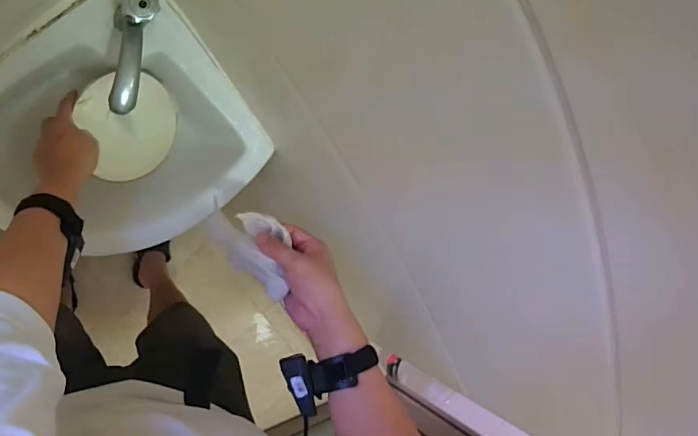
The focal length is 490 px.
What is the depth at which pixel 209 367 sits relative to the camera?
54.8 centimetres

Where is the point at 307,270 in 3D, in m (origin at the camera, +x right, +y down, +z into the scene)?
(-0.044, 0.057, 0.522)

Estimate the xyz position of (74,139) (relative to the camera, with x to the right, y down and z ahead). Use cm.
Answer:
(-31.3, -9.9, 49.8)

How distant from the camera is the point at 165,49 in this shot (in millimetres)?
540

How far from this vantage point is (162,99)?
1.962 ft

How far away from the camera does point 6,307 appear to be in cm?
28.3

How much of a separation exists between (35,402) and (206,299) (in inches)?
41.63

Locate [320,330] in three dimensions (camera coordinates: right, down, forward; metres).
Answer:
(-0.029, 0.120, 0.515)

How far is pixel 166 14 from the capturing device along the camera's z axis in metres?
0.532

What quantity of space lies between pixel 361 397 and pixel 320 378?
0.052 m

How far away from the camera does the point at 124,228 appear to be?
566 mm

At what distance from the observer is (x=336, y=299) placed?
0.515m

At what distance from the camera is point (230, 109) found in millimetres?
607

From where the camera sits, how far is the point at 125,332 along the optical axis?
117.0 cm
